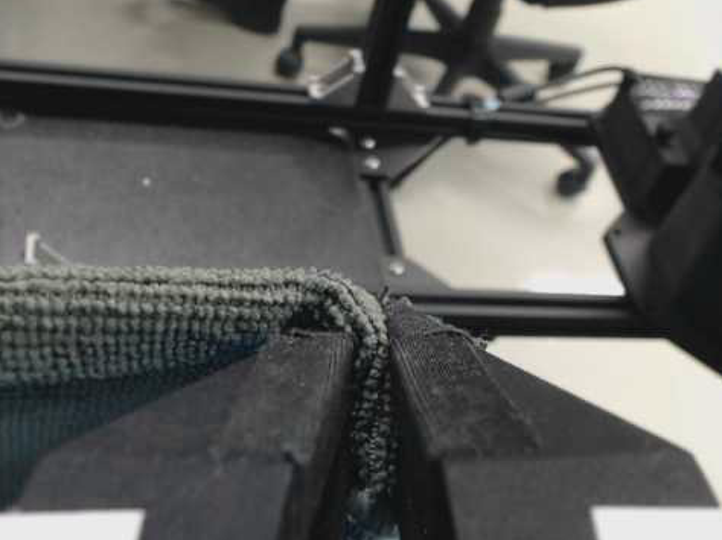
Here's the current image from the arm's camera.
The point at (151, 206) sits 483 millimeters from the camera.
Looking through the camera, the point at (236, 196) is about 504 millimeters away.
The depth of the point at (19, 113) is 507 millimeters.
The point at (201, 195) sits 497 millimeters from the camera.
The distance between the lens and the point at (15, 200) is 462 millimeters.
